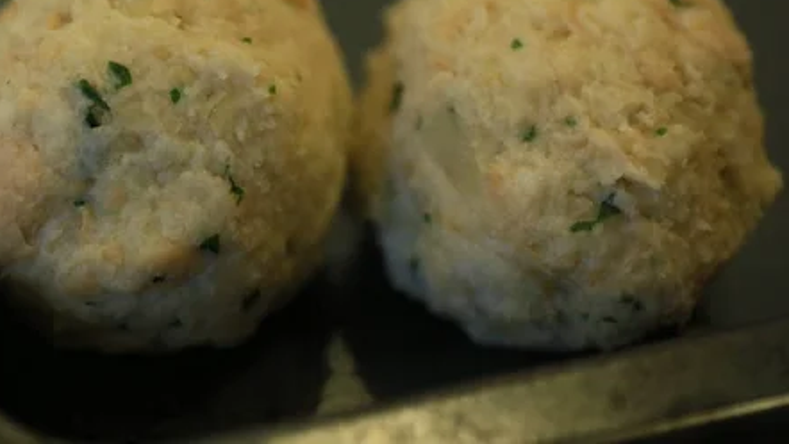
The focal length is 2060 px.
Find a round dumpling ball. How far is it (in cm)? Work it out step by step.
Position in the image: (563, 148)
Endpoints: (377, 220), (748, 74)
Size in pixels = √((748 - 377)² + (220 - 74)²) = 399 px
Physical size ≈ 5.8 cm
Distance from the camera = focal length × physical size / size in pixels = 2060 × 5.8 / 399 = 29.9 cm
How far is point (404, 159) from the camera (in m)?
0.310
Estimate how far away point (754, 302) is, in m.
0.323
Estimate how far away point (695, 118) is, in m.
0.297
